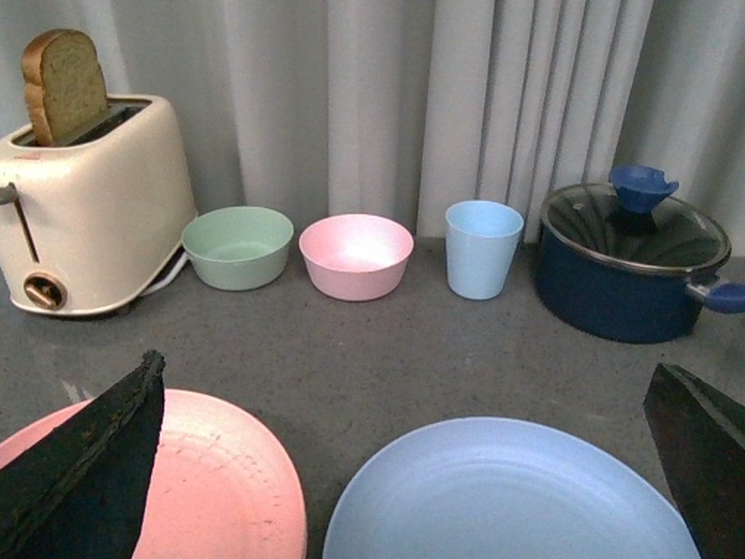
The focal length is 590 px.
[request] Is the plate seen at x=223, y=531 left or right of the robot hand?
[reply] left
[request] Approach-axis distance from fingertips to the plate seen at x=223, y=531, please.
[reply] 14.7 centimeters
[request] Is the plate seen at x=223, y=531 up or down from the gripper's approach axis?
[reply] down
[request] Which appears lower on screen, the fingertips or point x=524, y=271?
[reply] the fingertips
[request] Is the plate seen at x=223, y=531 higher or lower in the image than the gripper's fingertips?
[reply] lower
